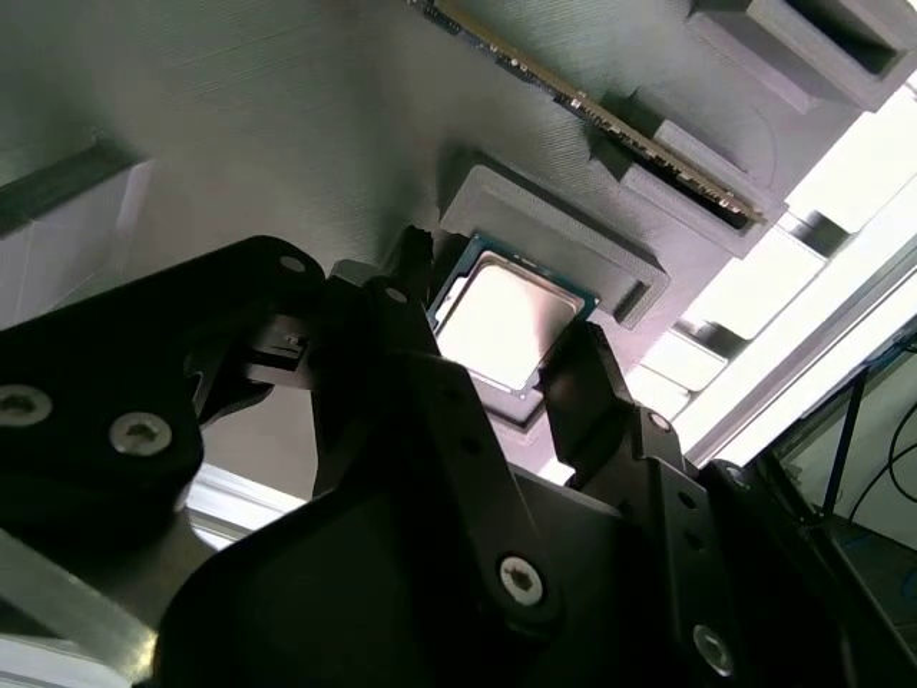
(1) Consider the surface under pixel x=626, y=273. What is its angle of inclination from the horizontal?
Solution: 6 degrees
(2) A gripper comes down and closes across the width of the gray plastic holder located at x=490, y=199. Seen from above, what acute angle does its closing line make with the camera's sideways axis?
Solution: 56 degrees
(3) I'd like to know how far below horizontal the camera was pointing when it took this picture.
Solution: 56 degrees
